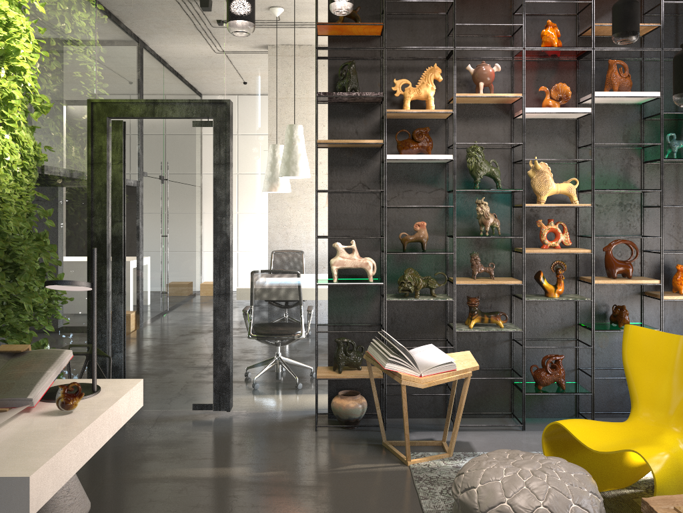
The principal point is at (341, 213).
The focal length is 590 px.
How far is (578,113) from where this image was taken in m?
4.30

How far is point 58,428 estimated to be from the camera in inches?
80.2

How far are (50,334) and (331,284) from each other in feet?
7.31

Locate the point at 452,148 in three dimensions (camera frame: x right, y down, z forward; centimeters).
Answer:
(85, -50, 450)

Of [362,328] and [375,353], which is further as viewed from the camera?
[362,328]

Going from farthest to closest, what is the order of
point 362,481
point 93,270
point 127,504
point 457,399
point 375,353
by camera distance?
1. point 457,399
2. point 375,353
3. point 362,481
4. point 127,504
5. point 93,270

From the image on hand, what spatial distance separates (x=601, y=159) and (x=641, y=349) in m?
1.63

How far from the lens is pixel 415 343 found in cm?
449

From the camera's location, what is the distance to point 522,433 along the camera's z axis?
13.7 ft

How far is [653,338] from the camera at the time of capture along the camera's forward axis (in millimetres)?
3424

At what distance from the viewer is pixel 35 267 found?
4330 millimetres

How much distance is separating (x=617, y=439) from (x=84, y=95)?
4263mm

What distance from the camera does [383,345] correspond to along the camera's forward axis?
3.91 m

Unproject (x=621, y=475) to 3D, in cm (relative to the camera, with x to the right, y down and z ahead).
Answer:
(160, 149, 337)

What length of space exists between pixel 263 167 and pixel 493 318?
2.05 m

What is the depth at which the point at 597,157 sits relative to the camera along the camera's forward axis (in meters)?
4.51

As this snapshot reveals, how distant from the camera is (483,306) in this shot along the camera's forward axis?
4.50 metres

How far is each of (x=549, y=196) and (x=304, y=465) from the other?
2621mm

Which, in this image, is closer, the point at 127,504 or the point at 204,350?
the point at 127,504

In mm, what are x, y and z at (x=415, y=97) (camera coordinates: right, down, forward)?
(541, -850, 4333)

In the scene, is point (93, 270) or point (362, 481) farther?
point (362, 481)

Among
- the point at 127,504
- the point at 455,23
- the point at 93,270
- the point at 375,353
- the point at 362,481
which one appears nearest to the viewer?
the point at 93,270

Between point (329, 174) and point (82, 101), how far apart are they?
6.50ft
